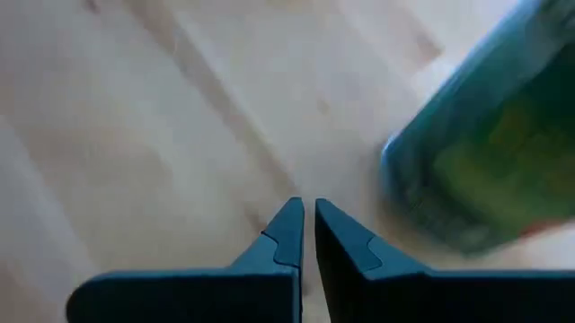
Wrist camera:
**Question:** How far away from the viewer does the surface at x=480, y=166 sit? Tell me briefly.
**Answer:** Roughly 93 millimeters.

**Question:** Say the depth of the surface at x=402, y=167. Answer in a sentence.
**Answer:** I'd say 130 millimeters.

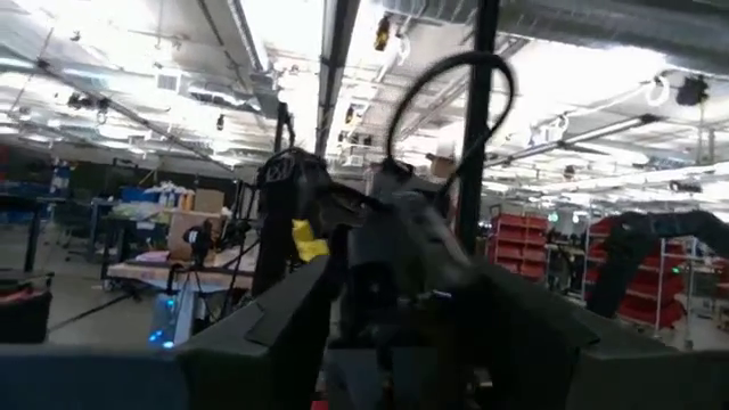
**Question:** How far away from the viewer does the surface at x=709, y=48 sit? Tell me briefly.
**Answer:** Roughly 2554 millimeters.

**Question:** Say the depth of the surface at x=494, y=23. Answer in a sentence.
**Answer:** I'd say 677 millimeters.

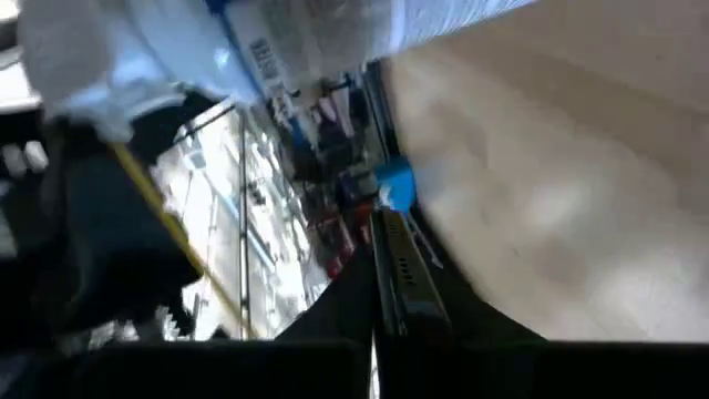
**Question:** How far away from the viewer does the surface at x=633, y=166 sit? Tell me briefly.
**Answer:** Roughly 178 millimeters.

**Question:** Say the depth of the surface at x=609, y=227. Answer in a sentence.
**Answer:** I'd say 211 millimeters.

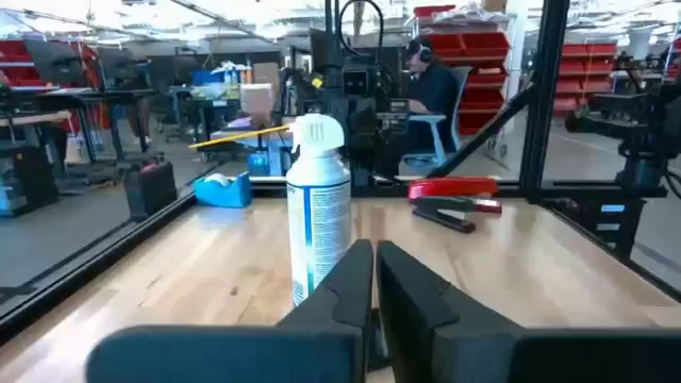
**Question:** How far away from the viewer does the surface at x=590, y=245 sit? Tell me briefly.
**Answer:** Roughly 529 millimeters.

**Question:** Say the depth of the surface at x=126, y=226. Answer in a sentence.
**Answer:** I'd say 2493 millimeters.

